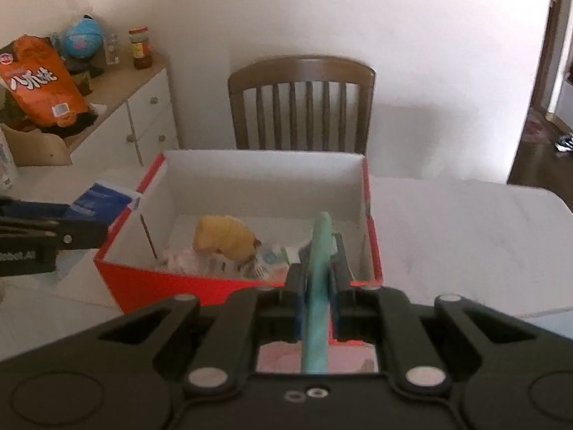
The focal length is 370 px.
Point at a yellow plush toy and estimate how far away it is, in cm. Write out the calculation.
Pixel: (217, 234)
Opposite edges: (195, 231), (255, 243)
Apparent span = sqrt((255 - 195)^2 + (243 - 231)^2) = 61 px
Real span ≈ 7.1 cm
Depth = focal length * real span / apparent span = 370 * 7.1 / 61 = 43.1 cm
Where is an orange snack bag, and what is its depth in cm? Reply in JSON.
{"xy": [30, 66], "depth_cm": 53.6}
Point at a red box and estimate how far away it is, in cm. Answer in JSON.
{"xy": [275, 191], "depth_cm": 50.1}
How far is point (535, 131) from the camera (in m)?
2.460
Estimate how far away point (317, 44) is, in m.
1.103
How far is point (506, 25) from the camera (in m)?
1.021
